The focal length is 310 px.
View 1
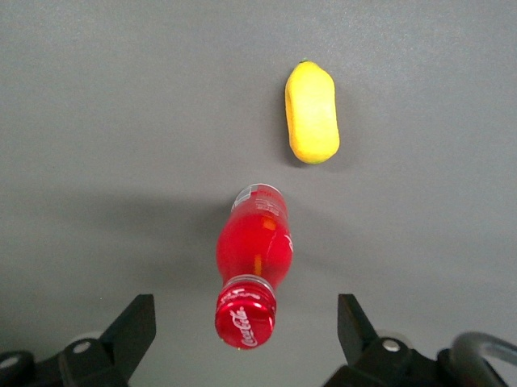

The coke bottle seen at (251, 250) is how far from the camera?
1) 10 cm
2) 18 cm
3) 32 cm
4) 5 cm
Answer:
2
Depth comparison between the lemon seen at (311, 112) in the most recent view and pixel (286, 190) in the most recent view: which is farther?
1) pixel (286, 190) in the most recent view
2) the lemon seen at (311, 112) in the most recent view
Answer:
1
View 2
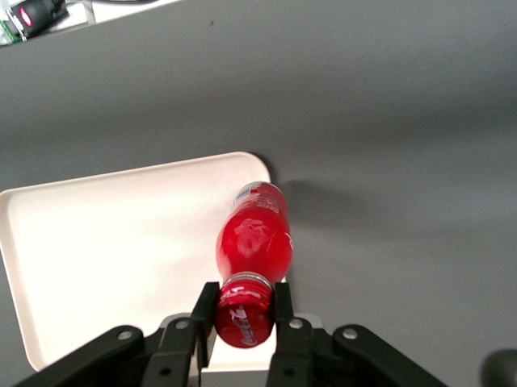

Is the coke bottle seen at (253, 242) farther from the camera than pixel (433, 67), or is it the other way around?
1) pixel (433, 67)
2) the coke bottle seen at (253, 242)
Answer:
1
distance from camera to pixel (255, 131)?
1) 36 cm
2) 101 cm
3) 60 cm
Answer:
1
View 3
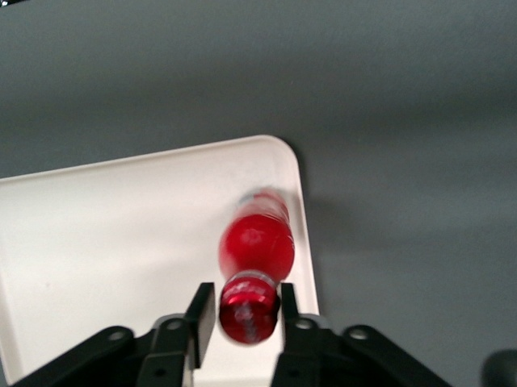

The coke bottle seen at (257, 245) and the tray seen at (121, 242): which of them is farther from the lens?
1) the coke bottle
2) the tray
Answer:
2
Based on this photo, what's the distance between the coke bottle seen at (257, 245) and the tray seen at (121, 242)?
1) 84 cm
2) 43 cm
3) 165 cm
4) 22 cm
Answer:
4
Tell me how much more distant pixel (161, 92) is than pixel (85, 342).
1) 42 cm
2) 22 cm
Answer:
2
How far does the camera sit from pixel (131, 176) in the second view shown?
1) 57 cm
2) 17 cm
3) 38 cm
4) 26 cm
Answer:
3
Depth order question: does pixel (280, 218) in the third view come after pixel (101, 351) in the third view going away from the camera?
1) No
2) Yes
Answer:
2
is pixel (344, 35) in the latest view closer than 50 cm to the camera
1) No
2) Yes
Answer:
2
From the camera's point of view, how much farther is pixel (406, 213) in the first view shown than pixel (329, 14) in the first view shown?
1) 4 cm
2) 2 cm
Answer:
1
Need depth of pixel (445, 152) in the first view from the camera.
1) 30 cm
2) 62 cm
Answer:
1
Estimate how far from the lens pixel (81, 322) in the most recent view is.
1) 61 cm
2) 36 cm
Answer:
2
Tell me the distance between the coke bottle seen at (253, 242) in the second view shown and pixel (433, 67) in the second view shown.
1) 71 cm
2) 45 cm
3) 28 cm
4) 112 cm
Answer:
3
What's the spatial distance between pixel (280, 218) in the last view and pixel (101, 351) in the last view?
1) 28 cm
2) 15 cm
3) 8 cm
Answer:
2
